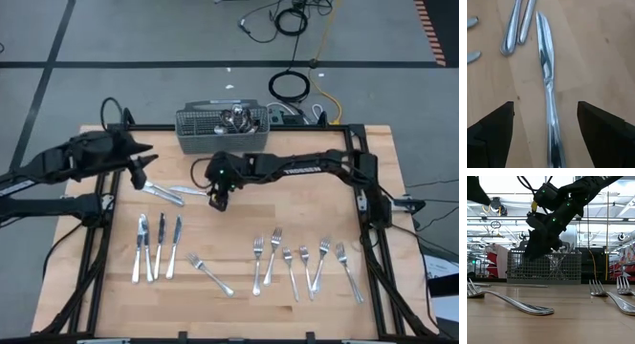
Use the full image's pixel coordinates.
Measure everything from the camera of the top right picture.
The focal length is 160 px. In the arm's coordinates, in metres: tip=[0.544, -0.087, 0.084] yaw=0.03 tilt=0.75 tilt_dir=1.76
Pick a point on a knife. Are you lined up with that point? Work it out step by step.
Knife: pixel (545, 73)
Spot straight below the gripper: (551, 121)
Error right in the image ~ -0.004 m
Error up in the image ~ 0.059 m
Image right, in the arm's axes = (cos(yaw), sin(yaw)) = (cos(0.03), sin(0.03)) = (1.000, 0.030)
Image up, in the arm's axes = (-sin(yaw), cos(yaw)) = (-0.030, 1.000)
Move = error right * image right + error up * image up = -0.004 * (1.000, 0.030) + 0.059 * (-0.030, 1.000) = (-0.006, 0.059) m
Goal = tip + move = (0.544, -0.087) + (-0.006, 0.059) = (0.538, -0.028) m
Length of the move = sqrt((-0.006)**2 + 0.059**2) = 0.059 m
Lined up (within 0.02 m)? 0.059 >= 0.02, so no
